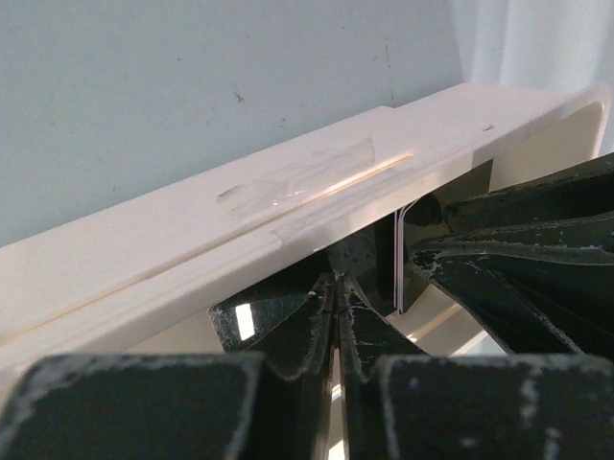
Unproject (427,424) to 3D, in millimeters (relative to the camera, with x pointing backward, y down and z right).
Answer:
(-30, 14, 9)

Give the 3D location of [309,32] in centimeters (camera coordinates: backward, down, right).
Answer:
(-14.2, -6.8, 0.1)

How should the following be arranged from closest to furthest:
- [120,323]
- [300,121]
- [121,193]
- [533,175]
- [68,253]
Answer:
[120,323] → [68,253] → [121,193] → [300,121] → [533,175]

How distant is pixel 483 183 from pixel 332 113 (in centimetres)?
8.6

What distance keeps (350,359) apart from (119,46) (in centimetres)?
10.3

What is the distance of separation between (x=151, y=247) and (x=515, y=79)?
0.21m

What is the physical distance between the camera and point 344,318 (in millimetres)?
100

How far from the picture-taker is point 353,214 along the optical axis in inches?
3.92

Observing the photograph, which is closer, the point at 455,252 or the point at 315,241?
the point at 315,241

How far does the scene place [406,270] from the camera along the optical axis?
0.16 m

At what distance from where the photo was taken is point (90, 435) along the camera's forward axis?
3.2 cm

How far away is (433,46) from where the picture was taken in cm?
17.4

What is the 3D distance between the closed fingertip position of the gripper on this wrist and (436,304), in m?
0.06

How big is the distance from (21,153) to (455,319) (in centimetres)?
16.7

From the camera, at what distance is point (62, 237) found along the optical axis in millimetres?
119

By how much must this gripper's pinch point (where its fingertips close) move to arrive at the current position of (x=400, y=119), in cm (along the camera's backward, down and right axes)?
(-0.4, -6.1, 2.5)

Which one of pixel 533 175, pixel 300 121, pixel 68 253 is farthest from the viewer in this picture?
pixel 533 175

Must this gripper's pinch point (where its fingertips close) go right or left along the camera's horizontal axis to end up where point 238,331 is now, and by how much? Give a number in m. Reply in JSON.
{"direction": "left", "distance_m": 0.032}

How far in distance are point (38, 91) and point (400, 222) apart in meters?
0.12

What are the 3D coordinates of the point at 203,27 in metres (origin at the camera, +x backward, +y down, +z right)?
(-0.125, -0.060, -0.030)

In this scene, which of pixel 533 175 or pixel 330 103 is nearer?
pixel 330 103

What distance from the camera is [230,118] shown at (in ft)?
0.46

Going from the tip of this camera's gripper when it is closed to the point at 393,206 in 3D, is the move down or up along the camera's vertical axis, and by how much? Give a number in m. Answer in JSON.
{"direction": "up", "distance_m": 0.025}

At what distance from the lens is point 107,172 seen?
0.13 m

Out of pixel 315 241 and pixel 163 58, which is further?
pixel 163 58

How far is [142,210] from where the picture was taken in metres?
0.12

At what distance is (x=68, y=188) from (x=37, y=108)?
23 mm
